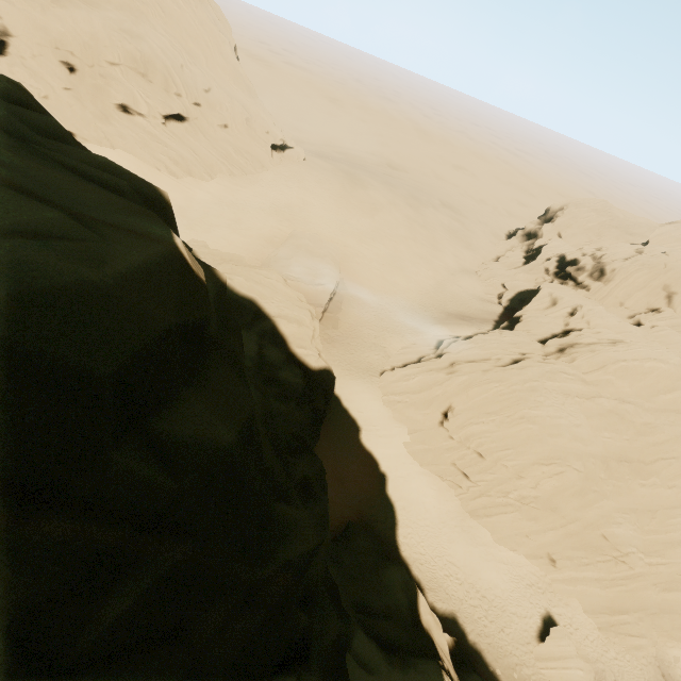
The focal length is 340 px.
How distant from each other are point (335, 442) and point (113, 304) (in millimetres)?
28531

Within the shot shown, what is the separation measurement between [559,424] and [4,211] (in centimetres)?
3141

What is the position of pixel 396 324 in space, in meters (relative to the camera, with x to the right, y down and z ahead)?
(6.92, -2.04, 42.19)

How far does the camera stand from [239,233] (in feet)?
135

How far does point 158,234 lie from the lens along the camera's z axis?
3672 millimetres

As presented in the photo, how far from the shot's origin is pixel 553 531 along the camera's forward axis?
28.5 m

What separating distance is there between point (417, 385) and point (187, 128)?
4205 cm

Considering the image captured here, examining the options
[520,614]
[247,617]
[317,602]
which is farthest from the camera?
[520,614]

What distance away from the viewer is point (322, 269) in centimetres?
3756

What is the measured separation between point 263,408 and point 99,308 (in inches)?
167

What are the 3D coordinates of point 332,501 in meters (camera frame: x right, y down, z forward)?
(-0.61, 12.36, 26.11)

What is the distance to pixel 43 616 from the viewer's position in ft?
8.50

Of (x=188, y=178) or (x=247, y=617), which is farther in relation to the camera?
(x=188, y=178)

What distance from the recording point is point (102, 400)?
2.64 m

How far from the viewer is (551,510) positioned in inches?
1085

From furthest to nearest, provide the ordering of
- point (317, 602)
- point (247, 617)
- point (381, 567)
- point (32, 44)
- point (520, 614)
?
point (32, 44)
point (520, 614)
point (381, 567)
point (317, 602)
point (247, 617)

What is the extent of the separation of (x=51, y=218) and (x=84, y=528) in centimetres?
260

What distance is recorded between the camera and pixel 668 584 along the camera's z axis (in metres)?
27.6

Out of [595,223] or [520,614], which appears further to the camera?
[595,223]

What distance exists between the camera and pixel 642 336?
116ft

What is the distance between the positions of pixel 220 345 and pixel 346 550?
24.0 m

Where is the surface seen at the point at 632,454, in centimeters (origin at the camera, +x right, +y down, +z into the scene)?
(2413, 945, 2812)
